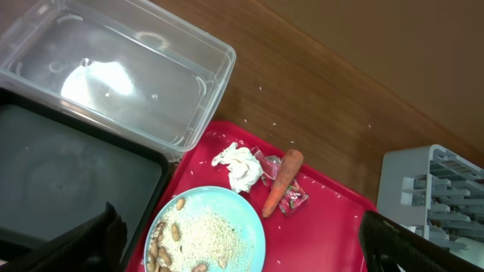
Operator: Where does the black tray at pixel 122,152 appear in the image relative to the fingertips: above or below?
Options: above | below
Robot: above
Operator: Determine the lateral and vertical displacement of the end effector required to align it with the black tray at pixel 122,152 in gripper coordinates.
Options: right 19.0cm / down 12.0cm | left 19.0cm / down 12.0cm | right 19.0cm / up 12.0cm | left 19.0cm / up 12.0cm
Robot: left 19.0cm / down 12.0cm
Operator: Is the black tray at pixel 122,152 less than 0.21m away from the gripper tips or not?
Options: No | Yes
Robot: No
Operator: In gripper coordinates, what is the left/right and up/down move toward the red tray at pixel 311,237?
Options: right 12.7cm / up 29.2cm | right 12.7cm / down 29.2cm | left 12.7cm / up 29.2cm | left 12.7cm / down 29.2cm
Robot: right 12.7cm / down 29.2cm
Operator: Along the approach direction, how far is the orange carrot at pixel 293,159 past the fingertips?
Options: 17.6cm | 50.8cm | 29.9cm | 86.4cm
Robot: 29.9cm
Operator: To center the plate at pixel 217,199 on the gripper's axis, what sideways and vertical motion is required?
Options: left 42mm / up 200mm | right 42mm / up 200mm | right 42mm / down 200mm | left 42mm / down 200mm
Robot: left 42mm / down 200mm
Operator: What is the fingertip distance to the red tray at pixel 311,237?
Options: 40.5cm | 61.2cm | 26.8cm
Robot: 40.5cm
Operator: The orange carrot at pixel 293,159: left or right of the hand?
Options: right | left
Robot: right
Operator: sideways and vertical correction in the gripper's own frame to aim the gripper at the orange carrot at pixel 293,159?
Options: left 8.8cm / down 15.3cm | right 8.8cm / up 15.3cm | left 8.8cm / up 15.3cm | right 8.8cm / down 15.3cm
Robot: right 8.8cm / down 15.3cm
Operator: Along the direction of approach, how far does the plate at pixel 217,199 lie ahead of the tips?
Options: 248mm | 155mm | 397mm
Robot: 248mm
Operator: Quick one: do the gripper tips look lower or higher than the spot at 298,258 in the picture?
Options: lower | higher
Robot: higher
